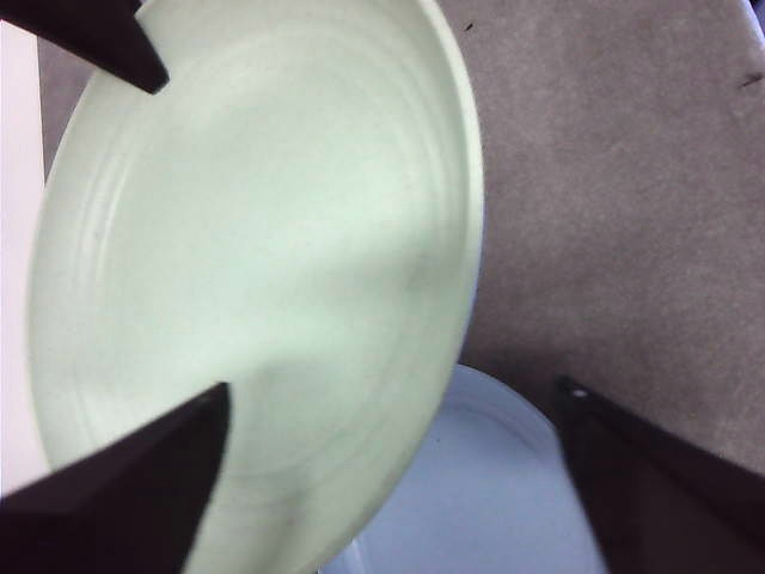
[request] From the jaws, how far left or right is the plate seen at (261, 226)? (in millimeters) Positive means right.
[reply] -42
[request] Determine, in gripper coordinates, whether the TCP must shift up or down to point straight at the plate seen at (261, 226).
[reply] up
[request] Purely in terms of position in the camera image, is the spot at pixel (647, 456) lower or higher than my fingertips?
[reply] lower
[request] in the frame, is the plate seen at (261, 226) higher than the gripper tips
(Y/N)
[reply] Y
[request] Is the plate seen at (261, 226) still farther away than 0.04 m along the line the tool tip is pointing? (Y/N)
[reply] Y
